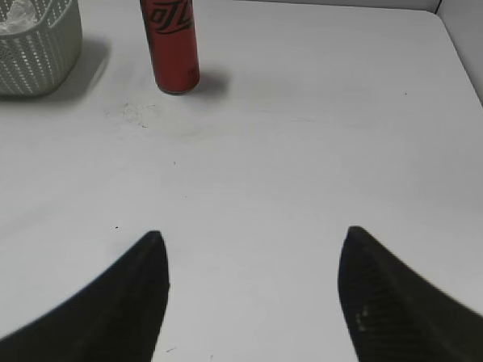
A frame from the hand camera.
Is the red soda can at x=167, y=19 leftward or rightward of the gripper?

left

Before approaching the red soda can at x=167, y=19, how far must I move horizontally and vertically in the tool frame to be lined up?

left 8.2 centimeters, up 5.3 centimeters

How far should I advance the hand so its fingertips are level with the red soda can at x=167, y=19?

33.2 centimeters

